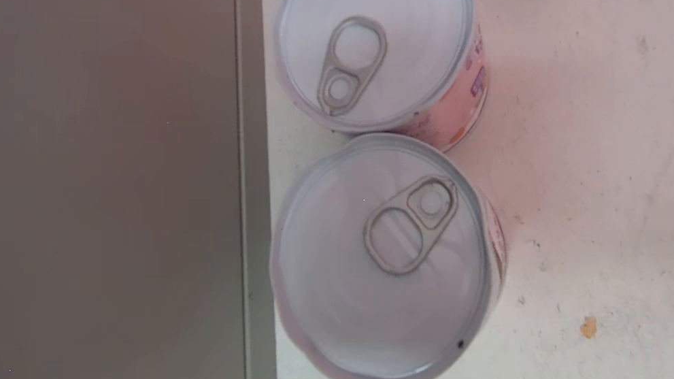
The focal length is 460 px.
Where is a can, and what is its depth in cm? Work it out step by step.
Position in the image: (389, 254)
Endpoints: (297, 346), (468, 179)
Span in pixels = sqrt((468 - 297)^2 + (346 - 179)^2) = 239 px
Real span: about 7.4 cm
Depth = focal length * real span / span in pixels = 460 * 7.4 / 239 = 14.2 cm
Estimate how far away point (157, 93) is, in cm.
17.7
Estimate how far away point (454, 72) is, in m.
0.151
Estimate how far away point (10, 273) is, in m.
0.119
